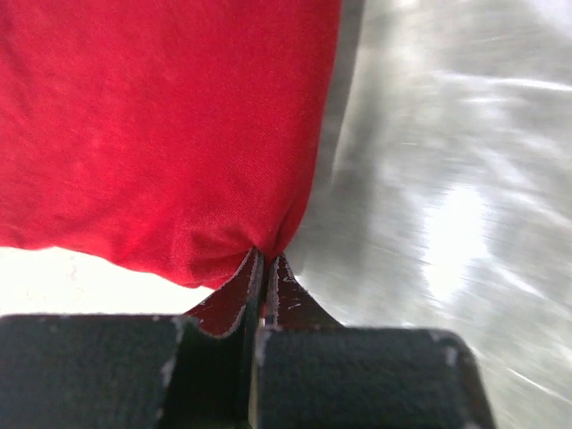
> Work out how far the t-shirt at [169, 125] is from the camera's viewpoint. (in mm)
around 165 mm
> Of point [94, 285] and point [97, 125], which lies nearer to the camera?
point [97, 125]
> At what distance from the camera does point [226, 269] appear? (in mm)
around 167 mm
